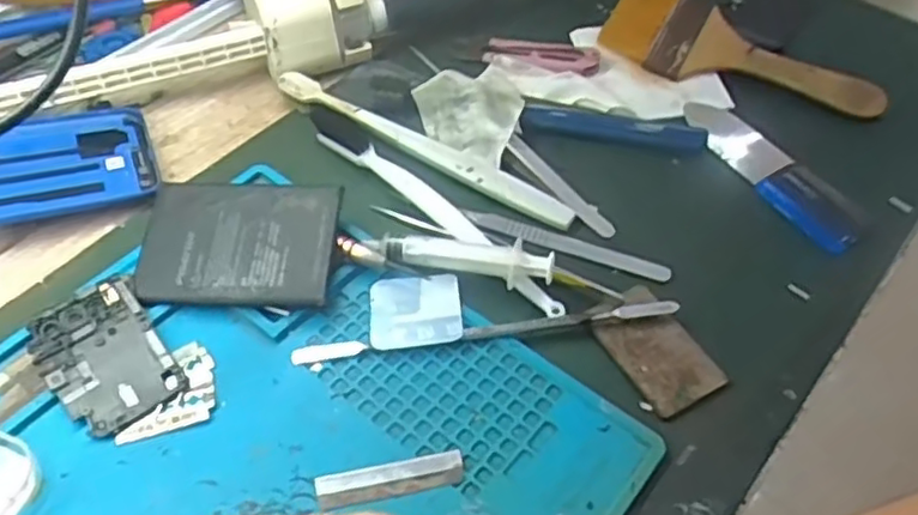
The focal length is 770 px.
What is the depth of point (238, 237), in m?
0.355
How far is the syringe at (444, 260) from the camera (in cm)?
35.8
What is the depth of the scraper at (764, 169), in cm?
41.5
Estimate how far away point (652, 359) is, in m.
0.340
